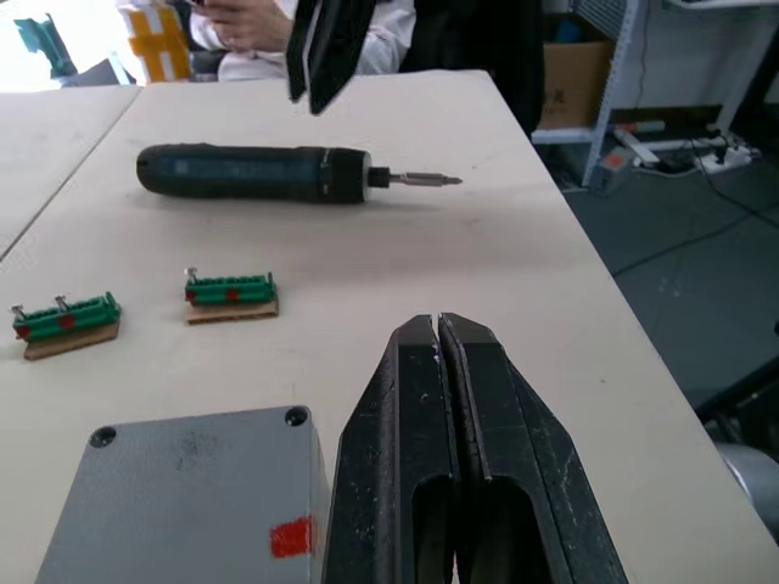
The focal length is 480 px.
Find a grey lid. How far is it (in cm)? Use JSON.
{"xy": [183, 499], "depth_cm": 13.7}
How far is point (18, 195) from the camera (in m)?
0.366
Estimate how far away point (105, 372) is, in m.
0.238
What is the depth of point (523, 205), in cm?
35.6
